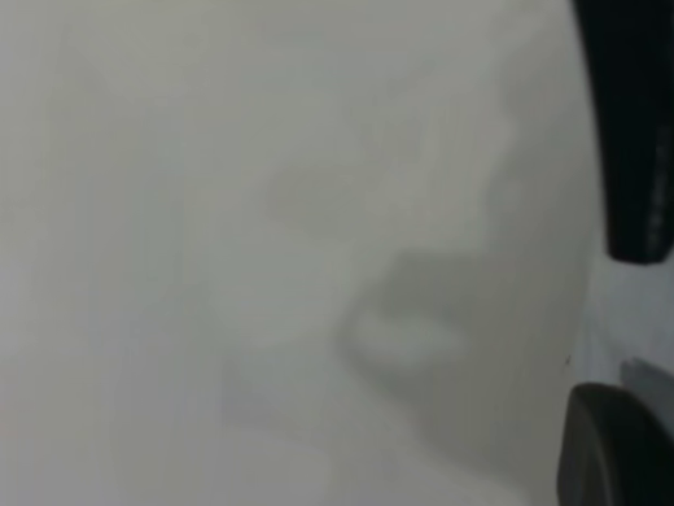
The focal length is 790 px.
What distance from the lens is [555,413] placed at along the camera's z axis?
10.83 inches

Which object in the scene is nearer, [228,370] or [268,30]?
[228,370]

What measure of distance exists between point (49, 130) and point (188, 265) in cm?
12.4

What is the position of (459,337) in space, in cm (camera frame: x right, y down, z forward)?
(4.6, 3.2, 29.7)

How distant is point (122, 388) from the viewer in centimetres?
32.5

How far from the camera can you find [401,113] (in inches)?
14.02

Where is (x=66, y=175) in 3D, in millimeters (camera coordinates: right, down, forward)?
(-132, -38, 390)

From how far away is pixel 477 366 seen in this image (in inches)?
11.42

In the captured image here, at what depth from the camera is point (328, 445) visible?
0.952 ft

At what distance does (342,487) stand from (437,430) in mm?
39

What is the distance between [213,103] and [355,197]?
3.84 inches

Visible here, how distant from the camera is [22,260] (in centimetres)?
37.1

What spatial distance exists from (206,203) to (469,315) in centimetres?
13.3

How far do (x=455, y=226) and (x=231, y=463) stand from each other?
12.7cm

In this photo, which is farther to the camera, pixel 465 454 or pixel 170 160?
pixel 170 160

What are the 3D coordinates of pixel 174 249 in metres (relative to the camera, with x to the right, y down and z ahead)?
(-0.072, -0.001, 0.352)

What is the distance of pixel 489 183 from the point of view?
326mm

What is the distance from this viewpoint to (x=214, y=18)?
418 millimetres

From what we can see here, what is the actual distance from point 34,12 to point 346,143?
8.74 inches

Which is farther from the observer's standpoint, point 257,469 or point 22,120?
point 22,120

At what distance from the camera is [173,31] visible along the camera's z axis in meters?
0.421
